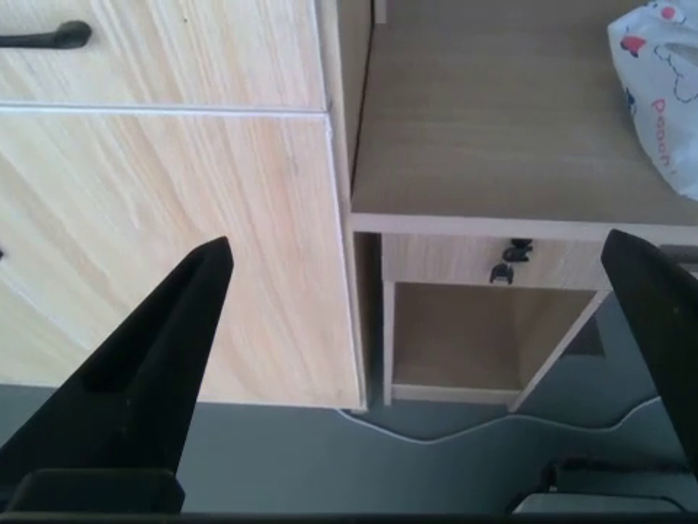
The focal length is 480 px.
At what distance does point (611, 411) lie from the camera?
3.394 ft

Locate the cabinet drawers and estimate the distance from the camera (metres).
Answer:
(124, 88), 0.374 metres

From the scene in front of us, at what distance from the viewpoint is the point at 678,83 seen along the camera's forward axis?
1.412 feet

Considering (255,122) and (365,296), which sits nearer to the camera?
(255,122)

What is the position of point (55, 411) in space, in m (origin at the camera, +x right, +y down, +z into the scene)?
(-0.047, 0.024, 0.079)

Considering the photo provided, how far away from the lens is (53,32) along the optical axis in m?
0.332

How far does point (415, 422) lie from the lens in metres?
1.043

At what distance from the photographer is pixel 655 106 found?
45.9 centimetres

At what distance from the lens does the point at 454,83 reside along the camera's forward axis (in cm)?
56.6

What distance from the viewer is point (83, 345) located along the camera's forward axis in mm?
813

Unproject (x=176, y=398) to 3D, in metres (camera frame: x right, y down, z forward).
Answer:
(-0.035, 0.028, 0.100)

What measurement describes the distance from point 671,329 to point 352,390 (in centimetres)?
81.9

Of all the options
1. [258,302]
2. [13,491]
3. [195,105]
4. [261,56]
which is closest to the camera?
[13,491]

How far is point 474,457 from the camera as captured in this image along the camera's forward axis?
0.997 meters

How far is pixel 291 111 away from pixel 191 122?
0.084 m

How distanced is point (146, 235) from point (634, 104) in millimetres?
532

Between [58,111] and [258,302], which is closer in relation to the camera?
[58,111]

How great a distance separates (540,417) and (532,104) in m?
0.746
